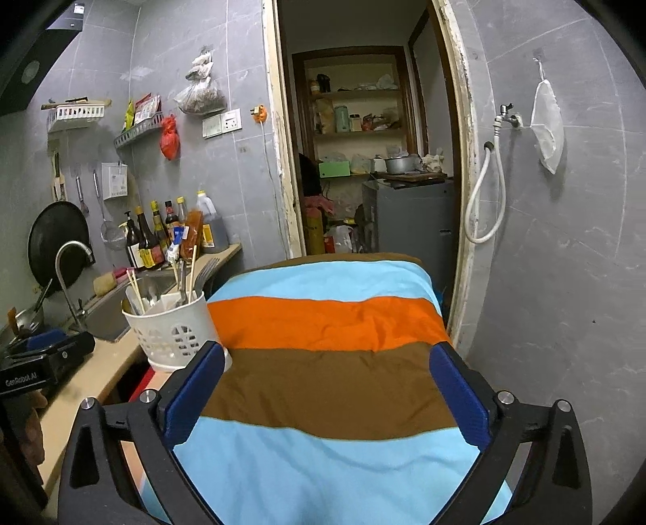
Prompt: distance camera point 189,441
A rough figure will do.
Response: 23 cm.

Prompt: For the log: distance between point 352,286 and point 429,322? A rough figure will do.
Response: 19 cm.

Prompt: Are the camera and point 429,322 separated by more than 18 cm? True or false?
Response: True.

